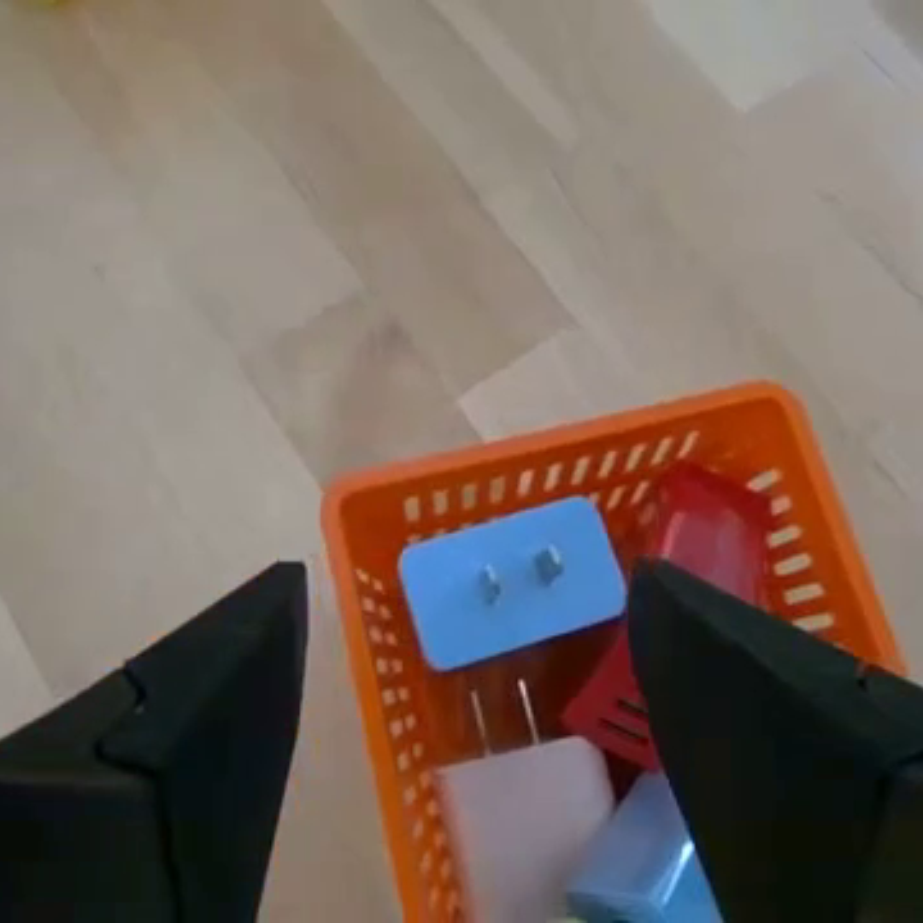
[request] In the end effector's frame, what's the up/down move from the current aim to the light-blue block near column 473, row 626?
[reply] Roughly 4.0 cm down.
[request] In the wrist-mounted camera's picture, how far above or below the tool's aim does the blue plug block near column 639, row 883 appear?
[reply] The blue plug block near column 639, row 883 is 7.7 cm down.
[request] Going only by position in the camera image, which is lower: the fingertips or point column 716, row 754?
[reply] Point column 716, row 754 is lower in the camera image.
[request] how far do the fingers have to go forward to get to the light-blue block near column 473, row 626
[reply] I'd say 5.7 cm.
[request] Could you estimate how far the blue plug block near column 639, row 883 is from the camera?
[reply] The camera is 16.0 cm from the blue plug block near column 639, row 883.
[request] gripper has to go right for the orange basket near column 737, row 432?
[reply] Yep
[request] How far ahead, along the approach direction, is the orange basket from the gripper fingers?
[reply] 9.1 cm from the fingertips.
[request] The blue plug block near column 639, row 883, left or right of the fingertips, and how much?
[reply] It comes to 3.6 cm to the right.
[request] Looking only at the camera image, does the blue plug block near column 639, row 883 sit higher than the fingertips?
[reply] Nope.
